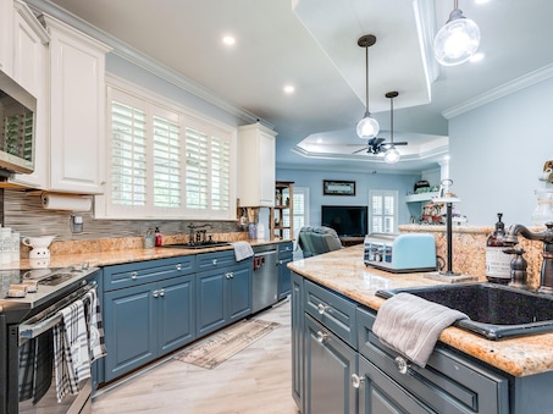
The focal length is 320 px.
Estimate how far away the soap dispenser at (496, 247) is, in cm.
129.3
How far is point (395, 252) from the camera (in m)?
1.663
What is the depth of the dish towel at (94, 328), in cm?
171.0
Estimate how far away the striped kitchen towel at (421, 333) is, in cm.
87.2
